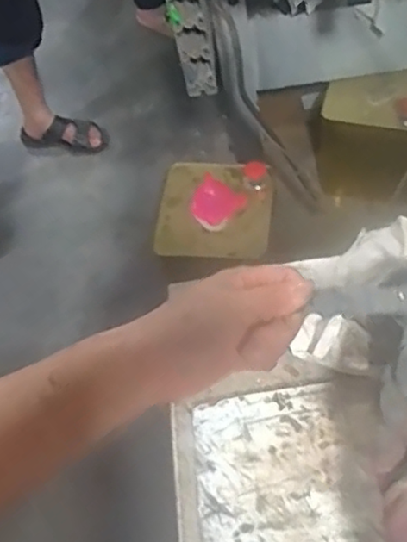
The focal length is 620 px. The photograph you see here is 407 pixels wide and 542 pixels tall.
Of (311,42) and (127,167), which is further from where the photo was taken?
(127,167)

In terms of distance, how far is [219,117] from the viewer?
1986mm

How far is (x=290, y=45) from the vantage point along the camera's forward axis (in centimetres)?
137.9

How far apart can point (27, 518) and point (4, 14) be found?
1.148m

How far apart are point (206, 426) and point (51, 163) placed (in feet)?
5.491

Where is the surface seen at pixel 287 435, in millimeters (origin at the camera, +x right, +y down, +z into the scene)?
(64, 122, 476)

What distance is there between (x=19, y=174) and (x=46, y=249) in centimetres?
31.5

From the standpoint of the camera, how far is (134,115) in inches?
79.22

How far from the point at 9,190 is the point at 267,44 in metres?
1.001

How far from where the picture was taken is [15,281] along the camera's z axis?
185.9 centimetres

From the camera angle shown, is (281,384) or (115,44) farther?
(115,44)

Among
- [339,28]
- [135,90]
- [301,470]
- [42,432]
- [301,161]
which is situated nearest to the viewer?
[42,432]

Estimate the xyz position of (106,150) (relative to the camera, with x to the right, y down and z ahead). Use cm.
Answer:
(-30.7, -38.7, 200.1)

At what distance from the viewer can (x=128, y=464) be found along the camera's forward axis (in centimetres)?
139.9

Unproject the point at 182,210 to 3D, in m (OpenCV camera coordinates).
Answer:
(-0.045, -0.133, 1.366)

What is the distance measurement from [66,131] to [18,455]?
5.822ft

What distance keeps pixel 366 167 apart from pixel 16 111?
1308 millimetres

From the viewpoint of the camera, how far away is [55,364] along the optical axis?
0.378 m

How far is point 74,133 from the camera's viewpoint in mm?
2004

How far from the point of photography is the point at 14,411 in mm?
367

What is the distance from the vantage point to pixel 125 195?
6.175 ft

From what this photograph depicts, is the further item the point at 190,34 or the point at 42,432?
the point at 190,34

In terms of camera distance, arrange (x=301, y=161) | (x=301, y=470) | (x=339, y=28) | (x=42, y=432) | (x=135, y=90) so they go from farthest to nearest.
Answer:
1. (x=135, y=90)
2. (x=301, y=161)
3. (x=339, y=28)
4. (x=301, y=470)
5. (x=42, y=432)
